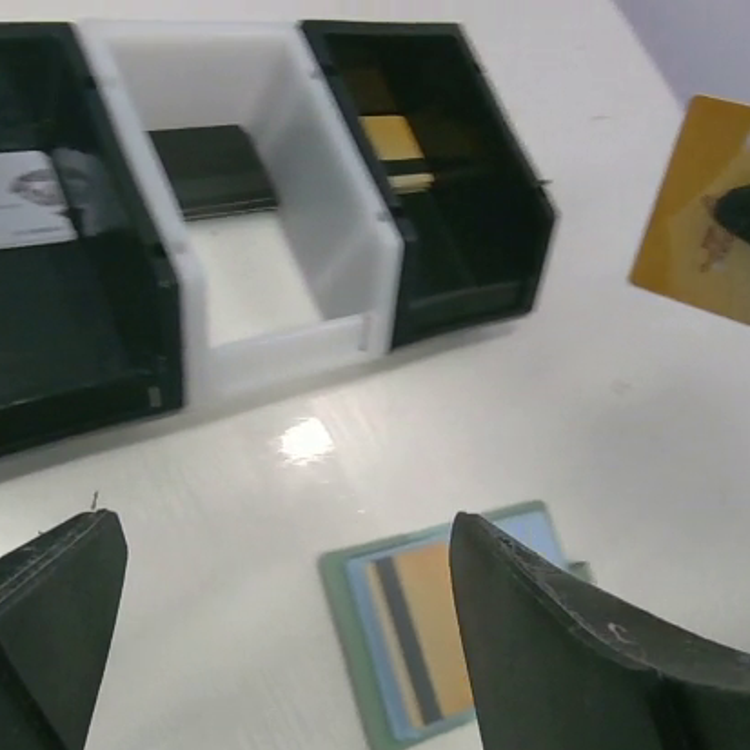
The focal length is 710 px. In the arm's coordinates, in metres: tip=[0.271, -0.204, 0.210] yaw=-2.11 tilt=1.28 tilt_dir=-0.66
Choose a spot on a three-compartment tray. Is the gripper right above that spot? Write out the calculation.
Three-compartment tray: pixel (146, 255)
Going straight down, the gripper lands at: (135, 615)
Error right in the image ≈ -0.022 m
Error up in the image ≈ 0.140 m
Image right, in the arm's axes = (cos(yaw), sin(yaw)) = (cos(-2.11), sin(-2.11)) = (-0.513, -0.858)
Image up, in the arm's axes = (-sin(yaw), cos(yaw)) = (0.858, -0.513)
Move = error right · image right + error up · image up = -0.022 · (-0.513, -0.858) + 0.140 · (0.858, -0.513) = (0.131, -0.053) m
Goal = tip + move = (0.271, -0.204) + (0.131, -0.053) = (0.402, -0.257) m
Distance to move = √(0.131² + (-0.053)²) = 0.141 m
Lined up (within 0.02 m)? 0.141 ≥ 0.02, so no
